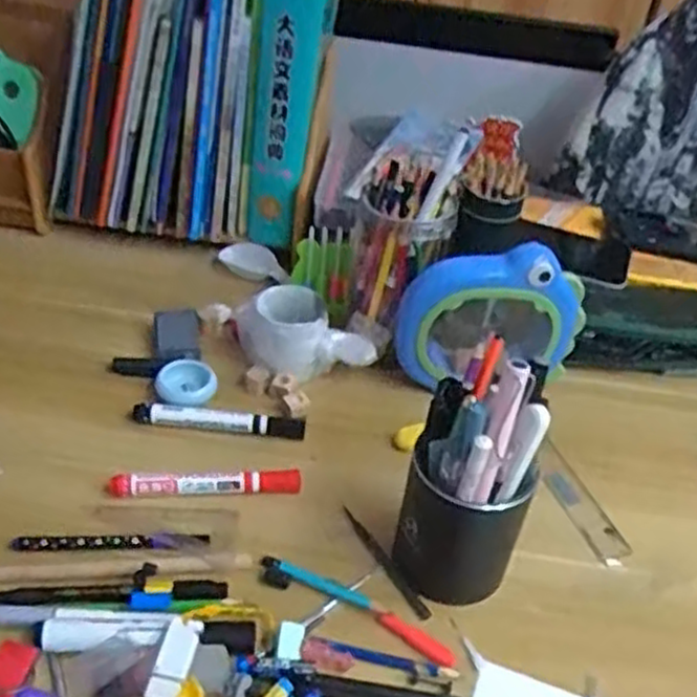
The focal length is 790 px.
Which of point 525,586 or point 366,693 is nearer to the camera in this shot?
point 366,693

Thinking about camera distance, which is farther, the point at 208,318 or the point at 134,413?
the point at 208,318

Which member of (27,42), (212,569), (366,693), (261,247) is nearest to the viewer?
(366,693)

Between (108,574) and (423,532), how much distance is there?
0.212 metres

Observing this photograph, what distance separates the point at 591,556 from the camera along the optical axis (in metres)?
0.568

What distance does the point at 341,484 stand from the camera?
601 millimetres

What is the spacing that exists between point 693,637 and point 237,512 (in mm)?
327

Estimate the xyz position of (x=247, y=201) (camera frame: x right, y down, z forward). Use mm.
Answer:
(-105, -151, 840)

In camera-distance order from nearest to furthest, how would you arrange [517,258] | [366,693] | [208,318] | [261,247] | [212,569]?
[366,693] → [212,569] → [517,258] → [208,318] → [261,247]

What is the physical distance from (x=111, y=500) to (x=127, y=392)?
0.134 meters

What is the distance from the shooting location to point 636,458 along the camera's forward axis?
2.146 ft

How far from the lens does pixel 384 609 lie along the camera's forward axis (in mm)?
511

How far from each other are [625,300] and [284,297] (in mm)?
329

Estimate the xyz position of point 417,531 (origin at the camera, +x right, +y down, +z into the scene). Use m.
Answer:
(0.046, 0.124, 0.526)

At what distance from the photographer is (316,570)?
21.16 inches

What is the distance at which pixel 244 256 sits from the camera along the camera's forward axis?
0.848 metres

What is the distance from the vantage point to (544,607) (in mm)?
525

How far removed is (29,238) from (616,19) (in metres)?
1.007

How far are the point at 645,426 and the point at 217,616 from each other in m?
0.406

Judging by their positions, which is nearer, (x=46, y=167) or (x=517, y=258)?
(x=517, y=258)

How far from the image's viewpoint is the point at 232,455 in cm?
62.0

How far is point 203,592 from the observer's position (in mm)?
515

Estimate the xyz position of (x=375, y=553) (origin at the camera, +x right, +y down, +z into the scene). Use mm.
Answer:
(19, 146, 549)
